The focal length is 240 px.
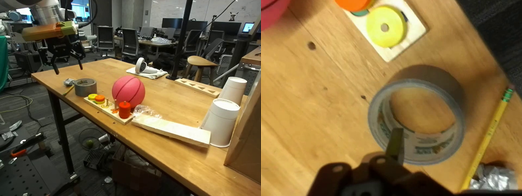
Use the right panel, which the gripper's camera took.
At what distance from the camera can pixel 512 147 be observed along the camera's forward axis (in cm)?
25.1

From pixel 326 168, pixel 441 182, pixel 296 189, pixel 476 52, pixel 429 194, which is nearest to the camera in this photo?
pixel 429 194

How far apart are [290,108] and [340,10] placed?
0.14 m

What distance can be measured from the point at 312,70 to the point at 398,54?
107mm

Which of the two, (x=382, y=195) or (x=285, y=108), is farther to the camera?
(x=285, y=108)

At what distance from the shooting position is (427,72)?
0.23 metres

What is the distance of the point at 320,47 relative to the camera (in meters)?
0.28

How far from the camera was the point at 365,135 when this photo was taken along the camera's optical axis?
311 millimetres

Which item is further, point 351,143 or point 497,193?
point 351,143

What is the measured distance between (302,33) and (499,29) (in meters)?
0.97

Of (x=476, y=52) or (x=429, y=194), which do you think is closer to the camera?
(x=429, y=194)

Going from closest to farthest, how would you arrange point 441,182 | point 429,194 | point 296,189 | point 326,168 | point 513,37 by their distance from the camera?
point 429,194 < point 326,168 < point 441,182 < point 296,189 < point 513,37

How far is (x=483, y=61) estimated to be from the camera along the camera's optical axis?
9.12 inches

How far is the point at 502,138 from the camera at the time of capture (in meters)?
0.25

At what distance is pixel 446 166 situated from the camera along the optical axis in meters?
0.29

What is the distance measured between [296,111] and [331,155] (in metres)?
0.07

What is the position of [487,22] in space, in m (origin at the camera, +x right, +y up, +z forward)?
(0.423, 0.333, 1.031)

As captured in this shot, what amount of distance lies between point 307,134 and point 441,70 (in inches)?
7.80

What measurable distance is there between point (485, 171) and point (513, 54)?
0.95 m

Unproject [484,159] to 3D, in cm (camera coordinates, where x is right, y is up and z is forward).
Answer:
(10.6, -7.1, 26.7)

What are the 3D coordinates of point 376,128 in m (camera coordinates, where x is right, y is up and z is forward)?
(-0.015, -0.030, 0.244)

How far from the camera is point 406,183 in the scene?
3.58 inches

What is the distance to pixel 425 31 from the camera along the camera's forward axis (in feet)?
0.77
